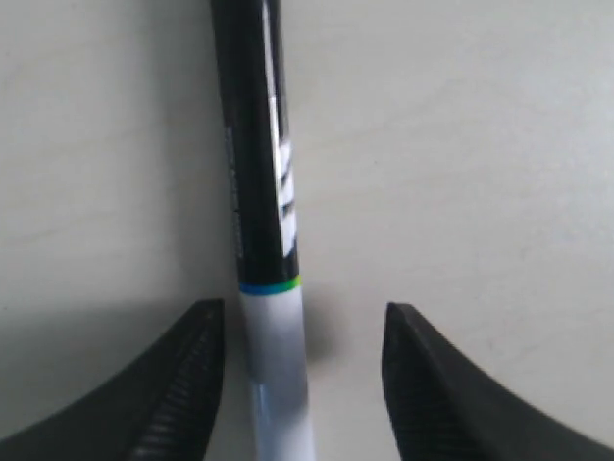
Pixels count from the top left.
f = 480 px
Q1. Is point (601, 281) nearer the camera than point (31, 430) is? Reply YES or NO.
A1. NO.

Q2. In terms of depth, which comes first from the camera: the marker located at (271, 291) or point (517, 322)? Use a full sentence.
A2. In this photo, of the marker located at (271, 291) and point (517, 322), the one closer to the camera is the marker located at (271, 291).

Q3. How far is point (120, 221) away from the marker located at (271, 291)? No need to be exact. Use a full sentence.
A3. Measured in 3D, the distance from point (120, 221) to the marker located at (271, 291) is 4 cm.

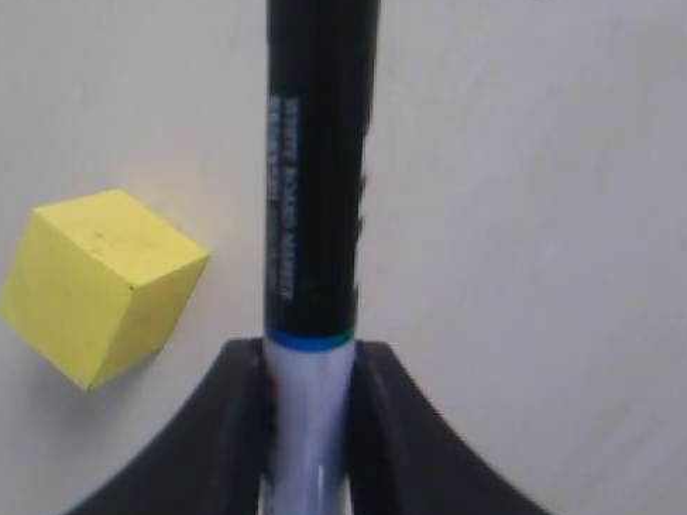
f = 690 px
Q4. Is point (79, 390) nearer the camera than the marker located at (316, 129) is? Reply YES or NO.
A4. NO.

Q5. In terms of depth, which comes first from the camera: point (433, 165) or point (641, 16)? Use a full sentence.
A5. In this photo, of point (433, 165) and point (641, 16), the one closer to the camera is point (641, 16).

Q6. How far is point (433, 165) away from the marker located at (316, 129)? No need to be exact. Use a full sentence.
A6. Measured in 3D, the distance from point (433, 165) to the marker located at (316, 129) is 21 cm.

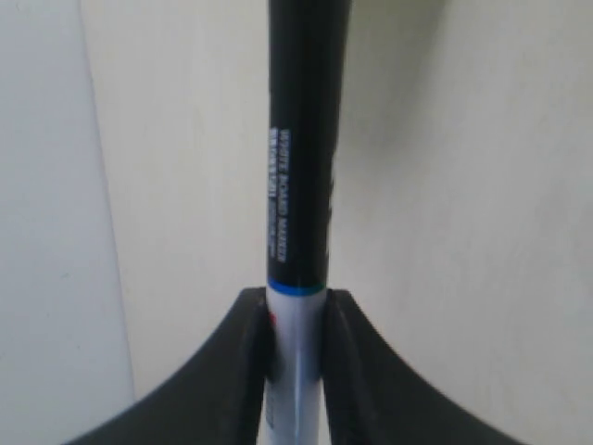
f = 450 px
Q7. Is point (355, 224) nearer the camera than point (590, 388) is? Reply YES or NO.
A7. NO.

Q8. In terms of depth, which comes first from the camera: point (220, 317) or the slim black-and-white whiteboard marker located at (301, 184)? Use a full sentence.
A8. In this photo, of point (220, 317) and the slim black-and-white whiteboard marker located at (301, 184), the one closer to the camera is the slim black-and-white whiteboard marker located at (301, 184).

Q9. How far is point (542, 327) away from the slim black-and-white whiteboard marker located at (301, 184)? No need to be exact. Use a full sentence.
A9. Measured in 3D, the distance from point (542, 327) to the slim black-and-white whiteboard marker located at (301, 184) is 10 cm.

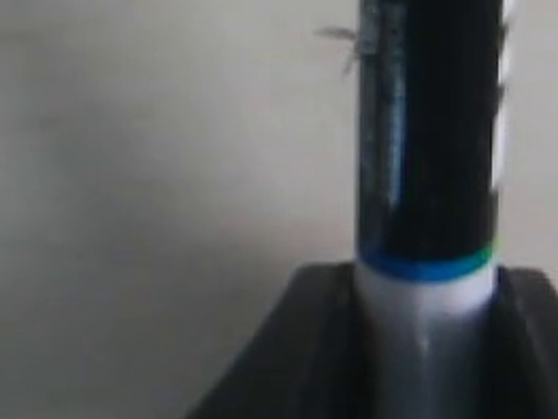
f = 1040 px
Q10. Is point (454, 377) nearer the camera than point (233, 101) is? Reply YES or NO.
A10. YES.

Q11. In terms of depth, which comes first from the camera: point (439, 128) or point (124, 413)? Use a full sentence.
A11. In this photo, of point (439, 128) and point (124, 413), the one closer to the camera is point (439, 128).

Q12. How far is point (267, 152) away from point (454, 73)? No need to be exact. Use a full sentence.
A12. Measured in 3D, the distance from point (267, 152) to point (454, 73) is 4 cm.

